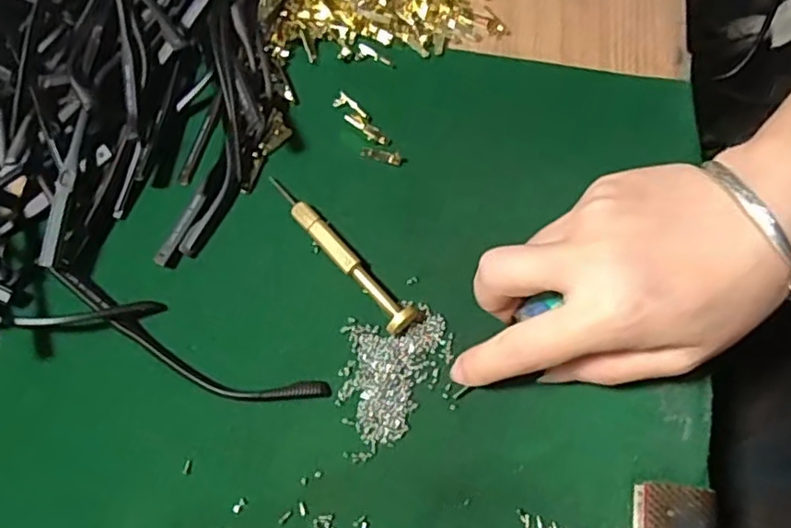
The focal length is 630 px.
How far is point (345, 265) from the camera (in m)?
0.274
